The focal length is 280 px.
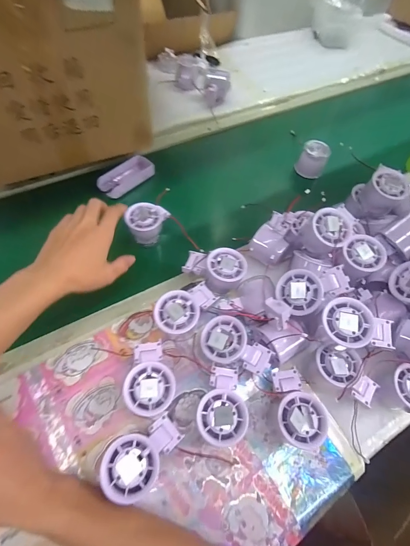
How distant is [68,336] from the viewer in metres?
0.397

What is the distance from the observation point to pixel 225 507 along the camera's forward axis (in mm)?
323

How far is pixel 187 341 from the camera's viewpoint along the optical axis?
0.405 metres

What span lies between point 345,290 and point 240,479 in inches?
10.31

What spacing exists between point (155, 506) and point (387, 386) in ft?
1.079

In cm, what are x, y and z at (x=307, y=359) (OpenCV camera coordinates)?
(14.5, 12.2, 39.7)

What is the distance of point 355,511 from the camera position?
0.507 metres

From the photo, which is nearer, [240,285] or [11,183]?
[240,285]

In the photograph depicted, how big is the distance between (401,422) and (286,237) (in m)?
0.304

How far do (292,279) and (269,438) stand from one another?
205 millimetres

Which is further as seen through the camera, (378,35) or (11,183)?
(378,35)

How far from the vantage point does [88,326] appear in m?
0.406

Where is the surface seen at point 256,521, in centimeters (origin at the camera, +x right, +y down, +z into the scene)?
(5.9, 28.1, 31.9)

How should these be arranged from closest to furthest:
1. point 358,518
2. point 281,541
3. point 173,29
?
point 281,541, point 358,518, point 173,29

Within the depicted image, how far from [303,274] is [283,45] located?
89.5 centimetres

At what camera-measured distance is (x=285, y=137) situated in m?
0.679

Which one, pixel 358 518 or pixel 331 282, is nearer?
pixel 331 282

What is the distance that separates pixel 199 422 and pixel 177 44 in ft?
3.071

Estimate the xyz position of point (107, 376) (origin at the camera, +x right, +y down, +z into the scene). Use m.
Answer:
(-0.130, 0.137, 0.373)

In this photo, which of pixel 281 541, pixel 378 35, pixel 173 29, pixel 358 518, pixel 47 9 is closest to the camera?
pixel 281 541

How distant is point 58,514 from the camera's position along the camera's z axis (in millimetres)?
283

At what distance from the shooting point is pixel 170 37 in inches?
30.24

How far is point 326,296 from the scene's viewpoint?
362 mm
